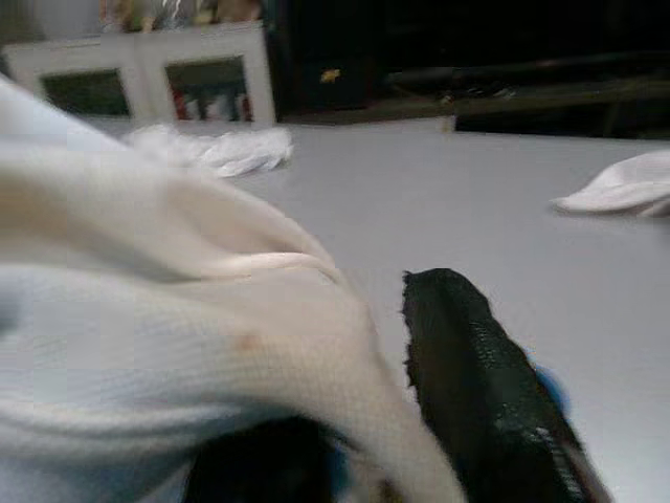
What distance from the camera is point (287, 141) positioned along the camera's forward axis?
70.3 cm

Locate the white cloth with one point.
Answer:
[157,314]

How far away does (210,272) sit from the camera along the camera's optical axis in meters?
0.080

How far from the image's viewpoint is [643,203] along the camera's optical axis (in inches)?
15.75

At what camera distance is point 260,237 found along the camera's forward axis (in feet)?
0.316

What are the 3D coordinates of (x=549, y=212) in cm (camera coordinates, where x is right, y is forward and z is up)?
(21.4, 42.2, 3.4)

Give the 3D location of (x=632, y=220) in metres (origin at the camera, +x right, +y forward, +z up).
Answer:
(0.278, 0.393, 0.024)

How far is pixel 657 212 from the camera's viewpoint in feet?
1.308

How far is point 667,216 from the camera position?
0.394 m

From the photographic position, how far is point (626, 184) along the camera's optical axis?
0.442m

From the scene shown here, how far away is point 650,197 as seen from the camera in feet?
1.303
